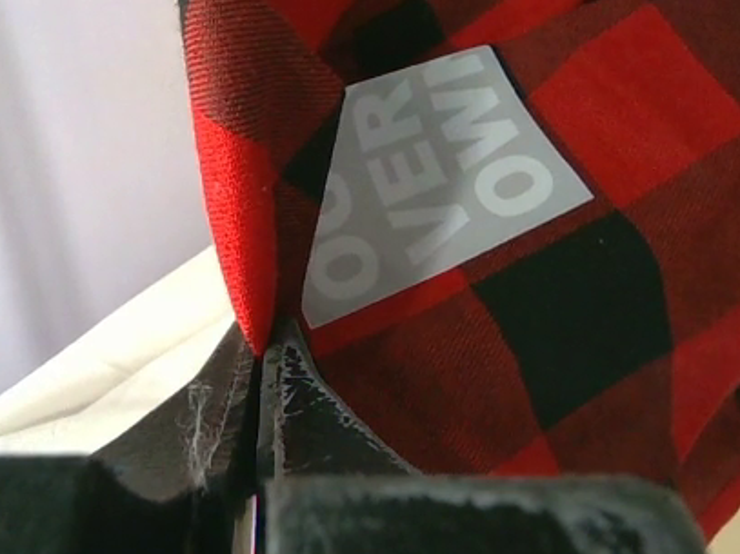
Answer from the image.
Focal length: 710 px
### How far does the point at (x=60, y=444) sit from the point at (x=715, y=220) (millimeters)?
It's about 520 mm.

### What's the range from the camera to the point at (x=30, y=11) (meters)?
0.673 m from the camera.

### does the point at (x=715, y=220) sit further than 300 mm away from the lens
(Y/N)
N

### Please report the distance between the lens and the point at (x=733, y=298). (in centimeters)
Around 22.0 cm.

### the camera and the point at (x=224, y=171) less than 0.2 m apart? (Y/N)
Y

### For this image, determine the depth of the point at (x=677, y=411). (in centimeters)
About 21.5 cm from the camera.

